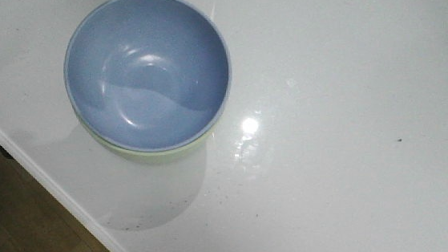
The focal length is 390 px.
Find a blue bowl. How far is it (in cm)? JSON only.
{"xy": [147, 72], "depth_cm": 37.6}
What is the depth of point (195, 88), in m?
0.367
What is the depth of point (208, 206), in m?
0.356
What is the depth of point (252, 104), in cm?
40.2
